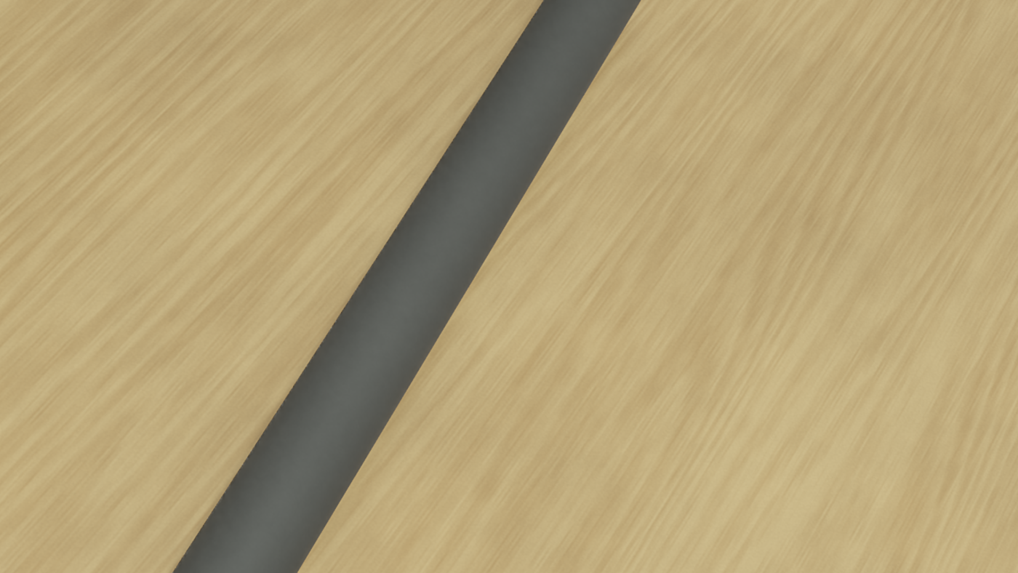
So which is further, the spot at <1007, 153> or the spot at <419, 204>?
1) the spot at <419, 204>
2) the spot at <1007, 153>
2
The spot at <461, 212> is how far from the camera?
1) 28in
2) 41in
1
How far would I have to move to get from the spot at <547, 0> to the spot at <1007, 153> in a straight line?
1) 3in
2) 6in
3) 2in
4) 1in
2
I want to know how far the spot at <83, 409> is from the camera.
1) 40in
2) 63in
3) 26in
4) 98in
3
